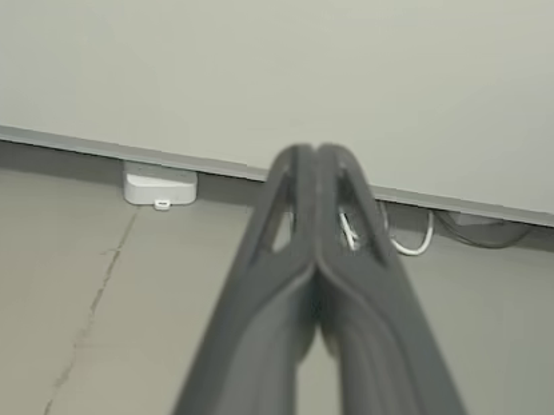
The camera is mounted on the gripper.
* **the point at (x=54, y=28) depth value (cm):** 75
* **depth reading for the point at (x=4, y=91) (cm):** 80
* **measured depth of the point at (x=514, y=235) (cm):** 94
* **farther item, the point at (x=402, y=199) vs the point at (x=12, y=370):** point at (x=402, y=199)
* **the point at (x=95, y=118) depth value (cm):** 82
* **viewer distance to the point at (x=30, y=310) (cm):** 73
